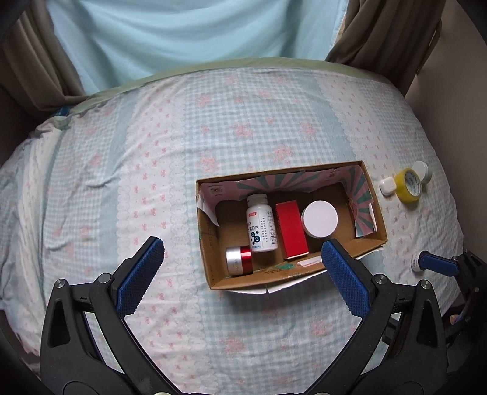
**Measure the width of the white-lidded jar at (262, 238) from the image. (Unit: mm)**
48 mm

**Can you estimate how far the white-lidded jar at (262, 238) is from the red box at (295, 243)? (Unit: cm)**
6.1 cm

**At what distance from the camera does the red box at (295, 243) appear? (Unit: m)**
0.315 m

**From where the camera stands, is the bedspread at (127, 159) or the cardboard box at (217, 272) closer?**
the cardboard box

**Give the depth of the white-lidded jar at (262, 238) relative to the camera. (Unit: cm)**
31.1 cm

